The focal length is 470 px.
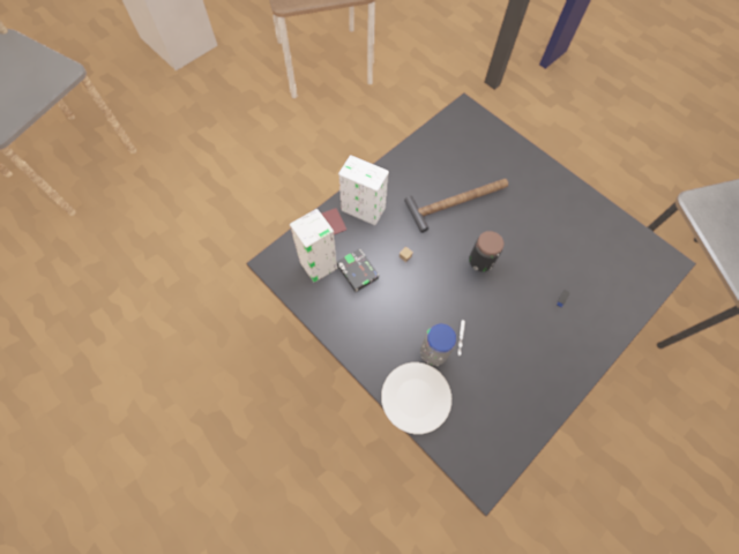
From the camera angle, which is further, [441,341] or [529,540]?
[529,540]

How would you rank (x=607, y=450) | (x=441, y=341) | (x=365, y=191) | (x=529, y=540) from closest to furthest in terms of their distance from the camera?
(x=441, y=341), (x=365, y=191), (x=529, y=540), (x=607, y=450)

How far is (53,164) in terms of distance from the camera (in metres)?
2.12

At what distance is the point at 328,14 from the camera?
2.54m

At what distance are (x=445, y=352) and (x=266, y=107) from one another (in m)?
1.69

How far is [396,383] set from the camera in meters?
1.13

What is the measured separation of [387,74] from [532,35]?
2.715 ft

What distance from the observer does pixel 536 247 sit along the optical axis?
1.30 meters

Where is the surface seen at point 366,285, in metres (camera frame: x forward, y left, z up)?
(1.237, 0.008, -0.023)

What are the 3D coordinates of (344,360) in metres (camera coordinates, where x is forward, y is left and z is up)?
(1.162, 0.061, -0.206)

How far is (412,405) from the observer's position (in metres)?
1.12

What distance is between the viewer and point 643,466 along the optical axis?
1.65 meters

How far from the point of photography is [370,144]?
2191 mm

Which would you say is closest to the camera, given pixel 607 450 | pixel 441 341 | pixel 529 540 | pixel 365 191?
pixel 441 341

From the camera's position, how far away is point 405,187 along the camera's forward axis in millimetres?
1370

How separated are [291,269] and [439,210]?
0.44 m

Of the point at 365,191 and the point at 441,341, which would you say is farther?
the point at 365,191

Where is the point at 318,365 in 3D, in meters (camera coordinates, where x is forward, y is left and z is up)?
(1.772, 0.193, -0.331)

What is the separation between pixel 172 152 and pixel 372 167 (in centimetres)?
135.6

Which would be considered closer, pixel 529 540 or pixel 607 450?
pixel 529 540

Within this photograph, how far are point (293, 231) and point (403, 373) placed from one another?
0.43 meters

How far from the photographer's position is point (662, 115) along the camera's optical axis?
2.29 m

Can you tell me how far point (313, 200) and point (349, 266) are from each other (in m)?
0.91
